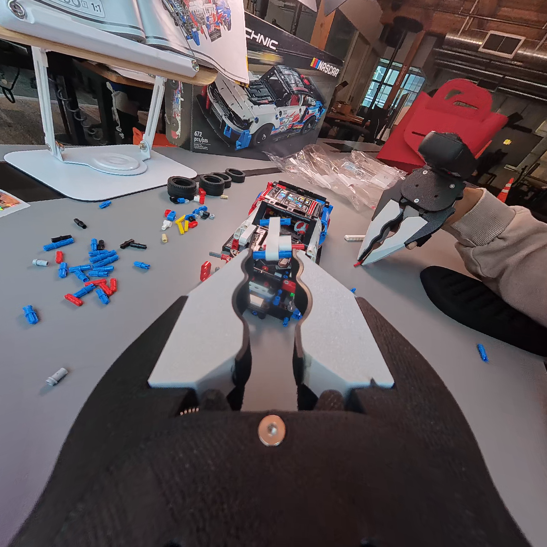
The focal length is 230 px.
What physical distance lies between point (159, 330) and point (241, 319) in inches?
1.11

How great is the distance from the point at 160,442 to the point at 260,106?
0.674 m

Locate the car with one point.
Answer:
(284,224)

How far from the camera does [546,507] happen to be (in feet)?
0.560

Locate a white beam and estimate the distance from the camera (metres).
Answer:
(354, 237), 0.422 metres

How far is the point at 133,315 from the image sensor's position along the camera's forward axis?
0.644 feet

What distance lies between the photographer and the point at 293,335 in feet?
0.756

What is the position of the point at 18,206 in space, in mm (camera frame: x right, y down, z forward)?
(-279, -73, 252)

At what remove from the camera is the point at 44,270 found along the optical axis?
0.205 metres

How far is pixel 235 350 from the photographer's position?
7.2cm

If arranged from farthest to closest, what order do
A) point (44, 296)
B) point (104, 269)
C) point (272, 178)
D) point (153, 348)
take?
point (272, 178) > point (104, 269) > point (44, 296) > point (153, 348)

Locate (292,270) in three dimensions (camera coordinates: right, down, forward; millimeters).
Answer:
(11, -2, 126)

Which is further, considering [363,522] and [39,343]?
[39,343]

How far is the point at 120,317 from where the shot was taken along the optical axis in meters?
0.191

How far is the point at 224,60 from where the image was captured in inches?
15.93

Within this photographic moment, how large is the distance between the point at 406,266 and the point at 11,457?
1.574 ft

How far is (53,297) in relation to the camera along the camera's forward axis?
188 millimetres

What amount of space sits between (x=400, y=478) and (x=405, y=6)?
8111mm

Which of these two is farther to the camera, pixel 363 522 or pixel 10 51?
pixel 10 51
